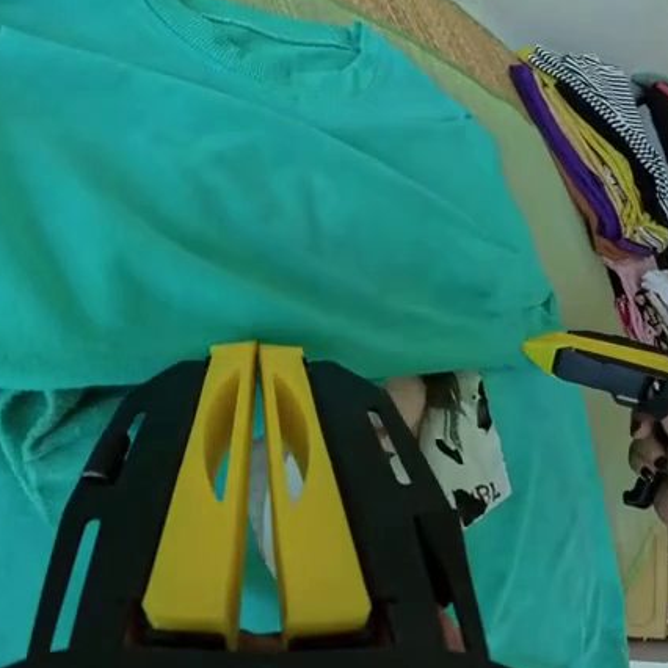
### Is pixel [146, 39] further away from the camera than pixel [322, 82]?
no

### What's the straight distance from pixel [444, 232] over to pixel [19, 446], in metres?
0.420m

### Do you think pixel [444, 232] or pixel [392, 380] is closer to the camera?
pixel [392, 380]

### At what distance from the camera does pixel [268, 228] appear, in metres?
0.308m

